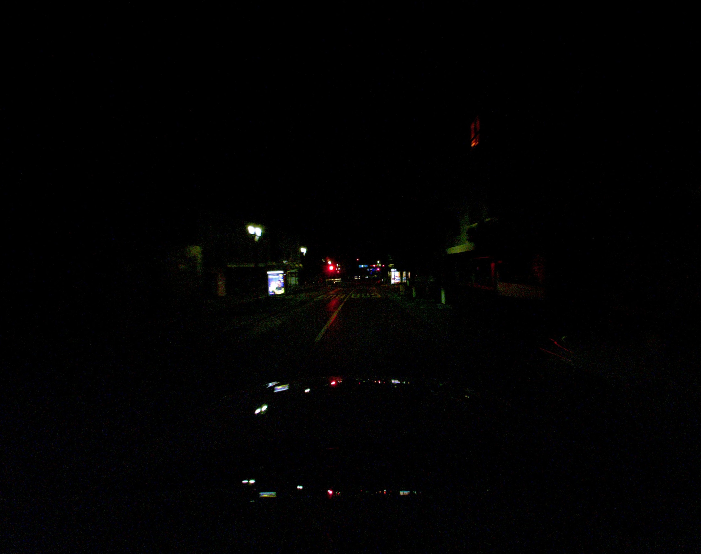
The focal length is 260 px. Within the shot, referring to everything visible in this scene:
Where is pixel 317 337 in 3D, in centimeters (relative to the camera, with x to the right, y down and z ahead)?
(-100, 160, 683)

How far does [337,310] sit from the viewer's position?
1196cm

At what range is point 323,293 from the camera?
27.1 m

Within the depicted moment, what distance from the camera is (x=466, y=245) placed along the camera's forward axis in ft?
53.9

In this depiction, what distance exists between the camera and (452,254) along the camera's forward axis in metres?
19.3

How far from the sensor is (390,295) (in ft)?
60.4

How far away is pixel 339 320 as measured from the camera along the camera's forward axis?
9.40 meters

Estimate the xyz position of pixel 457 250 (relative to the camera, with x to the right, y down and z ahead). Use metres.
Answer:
(7.01, -1.72, 18.09)

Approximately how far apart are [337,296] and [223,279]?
1184 cm

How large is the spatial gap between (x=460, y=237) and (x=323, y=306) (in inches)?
503

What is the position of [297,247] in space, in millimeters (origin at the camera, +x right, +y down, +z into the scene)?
(-11483, -5385, 51996)

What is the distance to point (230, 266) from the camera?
25638 mm

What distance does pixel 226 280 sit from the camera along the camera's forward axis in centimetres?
2604

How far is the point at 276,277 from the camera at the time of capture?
2038 centimetres
